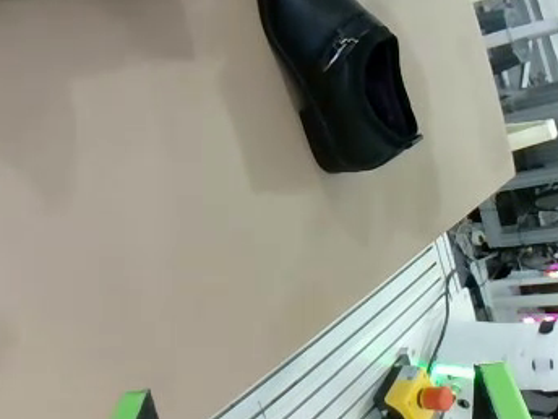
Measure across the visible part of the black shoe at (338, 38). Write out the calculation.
Real size ≈ 10.1 cm
Edges: (282, 61), (378, 23)
Apparent size = √((378 − 282)² + (61 − 23)²) = 103 px
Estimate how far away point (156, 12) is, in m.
0.455
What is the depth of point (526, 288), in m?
2.745
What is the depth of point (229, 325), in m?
0.487
